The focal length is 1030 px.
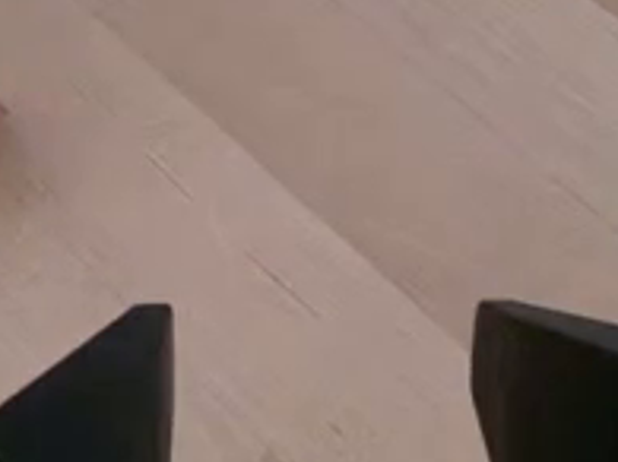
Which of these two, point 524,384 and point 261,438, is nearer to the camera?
point 524,384

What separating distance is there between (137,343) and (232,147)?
0.533ft

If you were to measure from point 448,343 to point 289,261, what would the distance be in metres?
0.041

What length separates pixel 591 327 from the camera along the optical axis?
0.096 m

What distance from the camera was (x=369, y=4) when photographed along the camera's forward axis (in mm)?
267

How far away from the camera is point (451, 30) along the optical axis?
0.265 m

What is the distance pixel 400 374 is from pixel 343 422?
0.017 meters

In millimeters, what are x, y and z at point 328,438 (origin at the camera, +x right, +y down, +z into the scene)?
(4, 45, 229)

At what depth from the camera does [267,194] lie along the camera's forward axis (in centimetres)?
24.8

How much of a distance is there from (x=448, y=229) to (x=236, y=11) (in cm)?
7.9

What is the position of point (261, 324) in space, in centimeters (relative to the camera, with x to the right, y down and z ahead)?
(-1.1, 2.1, 23.7)

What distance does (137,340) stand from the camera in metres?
0.093

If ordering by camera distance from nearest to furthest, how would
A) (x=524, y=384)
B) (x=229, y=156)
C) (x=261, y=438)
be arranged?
(x=524, y=384) → (x=261, y=438) → (x=229, y=156)

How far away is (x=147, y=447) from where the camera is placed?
87mm

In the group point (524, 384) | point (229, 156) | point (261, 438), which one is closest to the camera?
point (524, 384)

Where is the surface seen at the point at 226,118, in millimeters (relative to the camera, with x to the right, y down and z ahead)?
(-21, -28, 254)

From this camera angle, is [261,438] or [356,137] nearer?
[261,438]

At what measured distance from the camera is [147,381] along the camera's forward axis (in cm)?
8.7

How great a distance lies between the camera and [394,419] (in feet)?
0.758

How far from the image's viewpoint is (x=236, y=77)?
0.847 ft

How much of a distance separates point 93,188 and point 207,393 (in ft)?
0.187

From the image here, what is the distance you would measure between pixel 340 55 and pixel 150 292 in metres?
0.078
